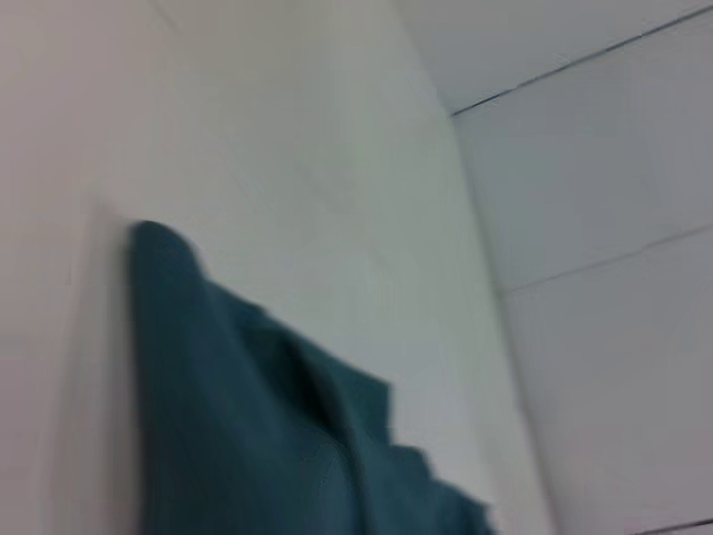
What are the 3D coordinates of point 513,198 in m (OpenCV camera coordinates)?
(0.273, -0.123, 1.136)

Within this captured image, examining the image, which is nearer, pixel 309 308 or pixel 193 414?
pixel 193 414

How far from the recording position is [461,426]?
2.209 ft

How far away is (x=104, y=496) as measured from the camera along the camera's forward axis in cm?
23.7

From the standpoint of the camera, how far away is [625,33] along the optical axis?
1.127 meters

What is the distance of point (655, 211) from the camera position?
101.3cm

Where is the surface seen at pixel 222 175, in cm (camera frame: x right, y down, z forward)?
(-7.3, -5.5, 38.9)

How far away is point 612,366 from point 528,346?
0.120 meters

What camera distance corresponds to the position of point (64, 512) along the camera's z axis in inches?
8.67

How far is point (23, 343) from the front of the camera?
227mm

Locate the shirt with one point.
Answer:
(257,424)

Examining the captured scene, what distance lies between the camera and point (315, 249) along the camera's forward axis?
1.573 ft

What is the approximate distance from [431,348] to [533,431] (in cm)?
37.6

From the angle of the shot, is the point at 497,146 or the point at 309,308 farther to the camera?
the point at 497,146

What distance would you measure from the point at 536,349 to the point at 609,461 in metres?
0.187

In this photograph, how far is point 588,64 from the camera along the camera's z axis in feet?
3.803

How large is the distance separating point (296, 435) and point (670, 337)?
0.778 m

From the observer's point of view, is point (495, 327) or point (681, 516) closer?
point (681, 516)
